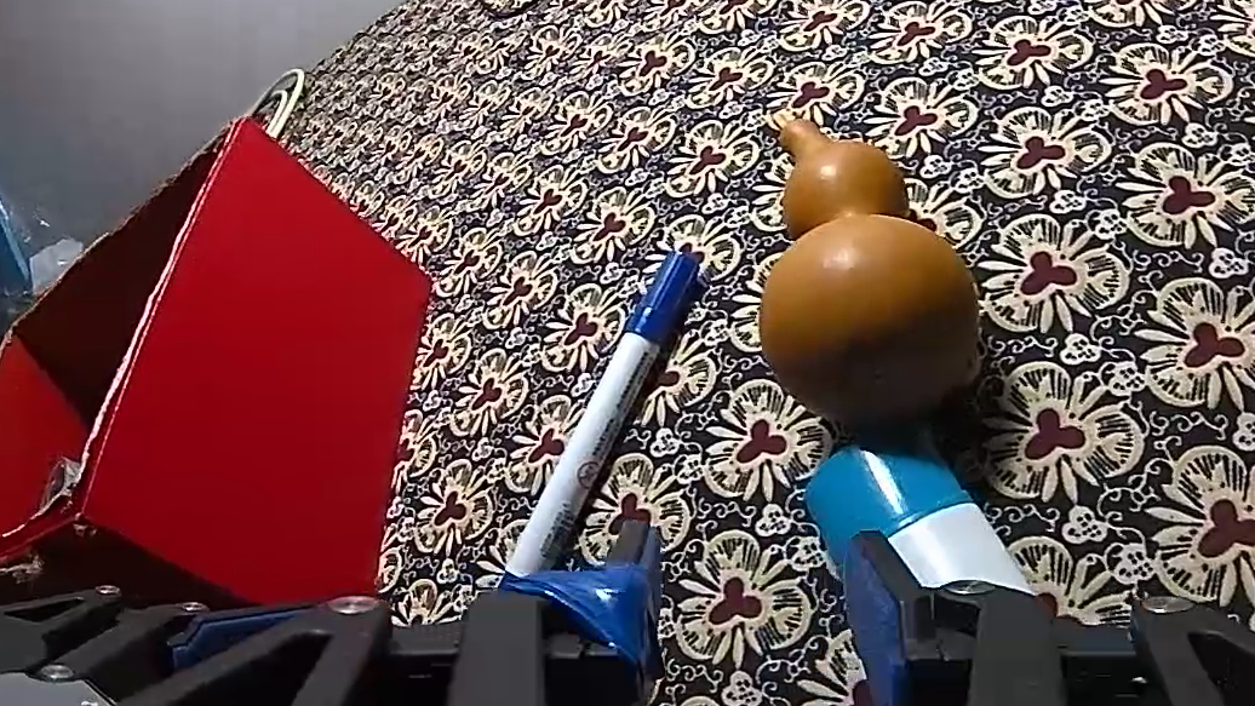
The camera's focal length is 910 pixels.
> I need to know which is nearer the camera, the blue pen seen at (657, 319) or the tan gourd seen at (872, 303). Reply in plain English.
Between the blue pen seen at (657, 319) and the tan gourd seen at (872, 303), the lens is nearest to the tan gourd.
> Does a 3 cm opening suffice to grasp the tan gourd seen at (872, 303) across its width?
No
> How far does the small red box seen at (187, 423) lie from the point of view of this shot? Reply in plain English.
The small red box seen at (187, 423) has a depth from the camera of 26.3 cm.
